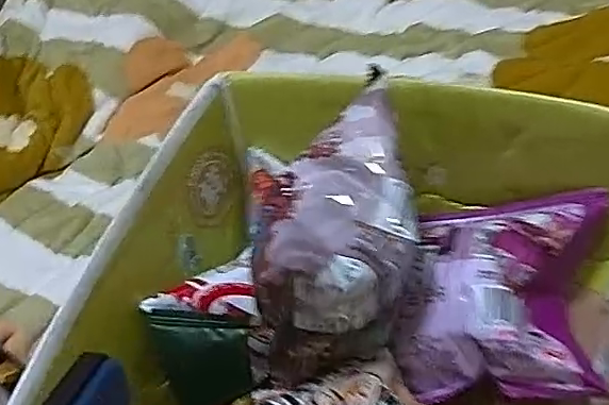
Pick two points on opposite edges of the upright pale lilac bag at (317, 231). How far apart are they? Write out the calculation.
Real size ≈ 6.4 cm
Endpoints: (251, 246), (416, 211)
Size in the image = √((416 − 251)² + (246 − 211)²) = 169 px
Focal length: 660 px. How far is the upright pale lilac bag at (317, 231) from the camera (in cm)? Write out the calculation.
Depth = focal length × real size / size in the image = 660 × 6.4 / 169 = 25.0 cm
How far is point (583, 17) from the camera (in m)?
0.758
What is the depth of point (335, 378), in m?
0.252
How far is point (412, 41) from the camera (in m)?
0.793
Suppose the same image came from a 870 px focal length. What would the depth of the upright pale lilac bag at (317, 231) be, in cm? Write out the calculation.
Depth = focal length × real size / size in the image = 870 × 6.4 / 169 = 32.9 cm
